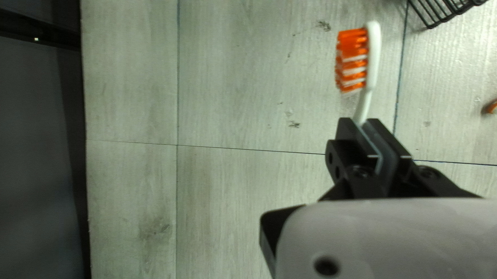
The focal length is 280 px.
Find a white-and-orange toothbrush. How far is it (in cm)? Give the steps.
Location: (359, 41)
Opposite edges: (335, 71), (377, 74)
Size in the image = √((377 - 335)² + (74 - 71)²) = 42 px
True size ≈ 1.8 cm
Distance from the camera = focal length × true size / size in the image = 280 × 1.8 / 42 = 12.0 cm
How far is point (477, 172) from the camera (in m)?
0.37
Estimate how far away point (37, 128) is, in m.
0.46
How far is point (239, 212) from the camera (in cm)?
42.8
